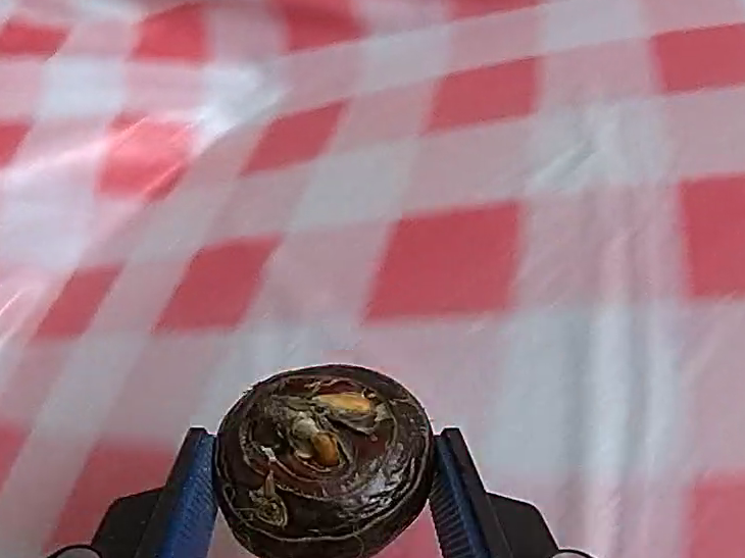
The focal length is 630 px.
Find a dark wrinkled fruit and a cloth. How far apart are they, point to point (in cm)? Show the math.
Dark wrinkled fruit: pixel (323, 460), depth ≈ 10.3 cm
Cloth: pixel (640, 68), depth ≈ 24.3 cm
Difference in the image plane ≈ 19.1 cm
Depth difference = 24.3 − 10.3 = 14.0 cm
Distance = √(difference in the image plane² + depth difference²) = √(19.1² + 14.0²) = 23.7 cm
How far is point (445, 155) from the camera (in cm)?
26.8
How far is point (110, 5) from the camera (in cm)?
42.2
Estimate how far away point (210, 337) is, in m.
0.26
